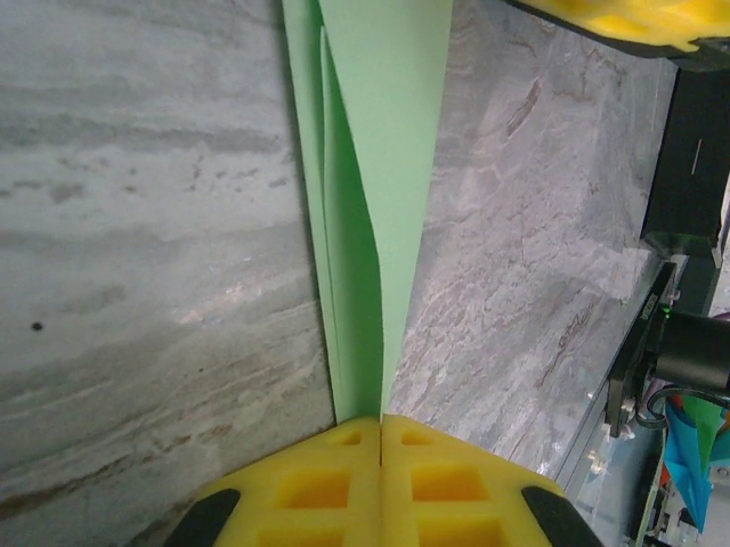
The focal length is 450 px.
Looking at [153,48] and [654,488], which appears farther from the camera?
[654,488]

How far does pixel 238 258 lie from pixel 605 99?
18.4 centimetres

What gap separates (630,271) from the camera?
303 millimetres

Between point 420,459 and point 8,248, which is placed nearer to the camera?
point 8,248

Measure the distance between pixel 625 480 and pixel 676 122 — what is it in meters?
0.403

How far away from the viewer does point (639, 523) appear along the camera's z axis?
64.4 centimetres

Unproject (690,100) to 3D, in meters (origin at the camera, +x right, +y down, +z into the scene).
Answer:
(0.211, -0.115, 0.292)

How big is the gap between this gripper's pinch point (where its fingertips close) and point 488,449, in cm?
8.1

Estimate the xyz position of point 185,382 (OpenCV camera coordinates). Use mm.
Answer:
(-26, 15, 61)

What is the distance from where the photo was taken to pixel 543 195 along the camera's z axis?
15.2 cm

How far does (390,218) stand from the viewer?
3.34 inches

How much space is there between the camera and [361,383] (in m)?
0.088

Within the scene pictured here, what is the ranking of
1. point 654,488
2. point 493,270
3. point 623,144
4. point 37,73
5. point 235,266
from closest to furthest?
point 37,73 → point 235,266 → point 493,270 → point 623,144 → point 654,488

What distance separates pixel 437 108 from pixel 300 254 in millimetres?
41

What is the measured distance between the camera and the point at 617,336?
318 millimetres

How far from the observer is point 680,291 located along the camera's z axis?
0.524 meters

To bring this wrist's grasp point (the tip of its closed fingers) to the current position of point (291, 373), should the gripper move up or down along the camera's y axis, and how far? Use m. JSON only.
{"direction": "up", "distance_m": 0.018}

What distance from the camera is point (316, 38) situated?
0.218ft

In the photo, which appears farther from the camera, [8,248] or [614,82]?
[614,82]

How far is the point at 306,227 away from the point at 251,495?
4.1cm

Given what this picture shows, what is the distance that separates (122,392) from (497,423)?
135 mm

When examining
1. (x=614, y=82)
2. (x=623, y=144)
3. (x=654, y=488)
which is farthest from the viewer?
(x=654, y=488)

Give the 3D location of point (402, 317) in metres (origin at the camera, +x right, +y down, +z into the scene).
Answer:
(0.006, 0.009, 0.092)

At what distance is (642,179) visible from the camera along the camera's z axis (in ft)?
0.910

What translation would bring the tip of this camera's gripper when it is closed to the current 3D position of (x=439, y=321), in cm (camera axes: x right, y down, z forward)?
(1.6, -2.3, 2.0)

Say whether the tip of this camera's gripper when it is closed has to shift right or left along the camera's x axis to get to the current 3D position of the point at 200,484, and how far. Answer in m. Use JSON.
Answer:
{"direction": "left", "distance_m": 0.027}

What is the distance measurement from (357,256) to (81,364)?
0.045 meters
